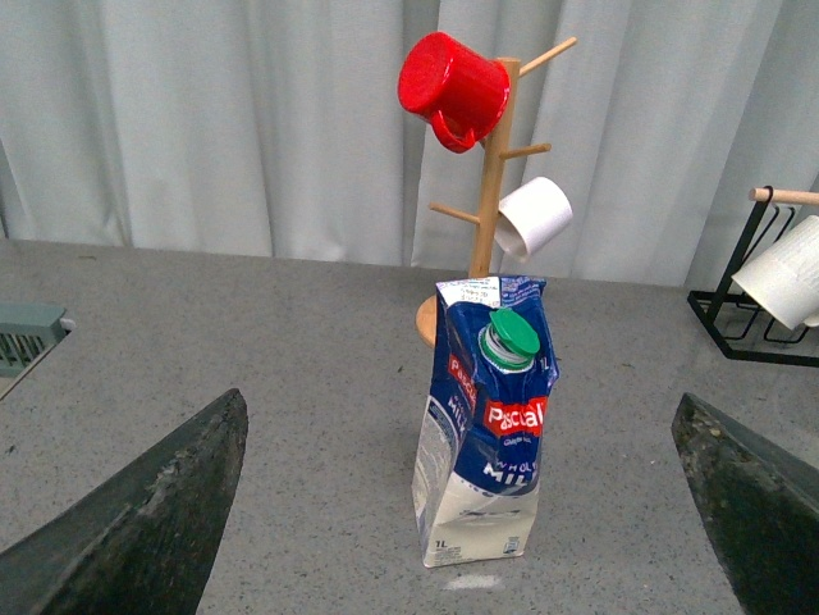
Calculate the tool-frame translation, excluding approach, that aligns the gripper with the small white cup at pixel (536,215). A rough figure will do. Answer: Right by 0.12 m, then down by 0.10 m
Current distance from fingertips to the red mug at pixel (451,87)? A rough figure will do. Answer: 0.35 m
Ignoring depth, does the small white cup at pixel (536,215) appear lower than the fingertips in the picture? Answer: No
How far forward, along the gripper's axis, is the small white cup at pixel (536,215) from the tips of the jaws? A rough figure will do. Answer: 0.42 m
